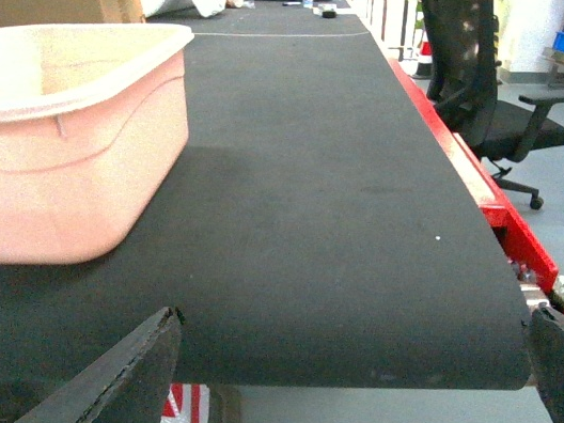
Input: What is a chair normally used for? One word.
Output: Sitting
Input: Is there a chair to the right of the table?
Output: Yes, a black chair stands to the right of the table.
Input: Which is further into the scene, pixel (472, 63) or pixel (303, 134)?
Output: pixel (472, 63)
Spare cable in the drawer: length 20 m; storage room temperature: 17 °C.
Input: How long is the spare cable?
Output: 20 m
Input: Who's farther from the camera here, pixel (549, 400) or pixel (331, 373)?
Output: pixel (331, 373)
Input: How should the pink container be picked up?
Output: Grip it gently by its rim and keep it level so that anything inside doesn't spill.
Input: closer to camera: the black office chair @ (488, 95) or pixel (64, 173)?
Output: pixel (64, 173)
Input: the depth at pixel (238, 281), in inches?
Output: 13.9
